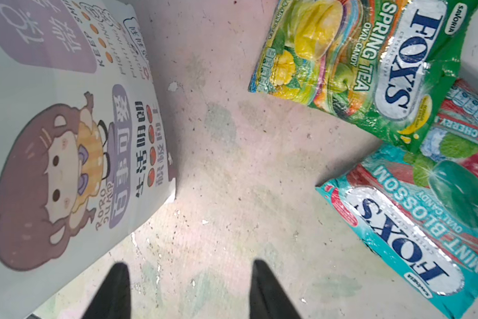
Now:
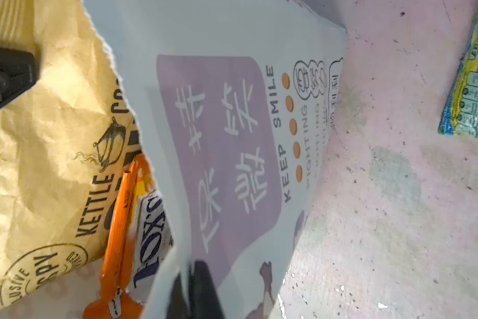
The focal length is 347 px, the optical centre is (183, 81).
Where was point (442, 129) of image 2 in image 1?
[250, 88]
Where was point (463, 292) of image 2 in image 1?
[255, 204]
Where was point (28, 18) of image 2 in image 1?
moved
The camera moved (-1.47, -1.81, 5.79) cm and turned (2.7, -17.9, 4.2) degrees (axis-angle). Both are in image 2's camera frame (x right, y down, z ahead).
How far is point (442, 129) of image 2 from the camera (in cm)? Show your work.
In image 1: (250, 88)
Lens distortion: small
With the camera's turn undone = (250, 88) rotated by (-2.7, 17.9, -4.2) degrees = (375, 96)
Disparity in x = 375 − 442 = -67 px
Pixels from centre = 375 − 183 = 192 px
Depth = (focal length × move right − pixels from centre × move ahead) / disparity = (347 × (-1.47) − 192 × 5.79) / (-67) = (-510.09 − 1111.68) / (-67) = -1621.77 / (-67) = 24.2 cm
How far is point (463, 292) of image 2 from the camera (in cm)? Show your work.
In image 1: (255, 204)
Lens distortion: small, but non-square pixels can throw off triangulation
Depth ≈ 24.6 cm
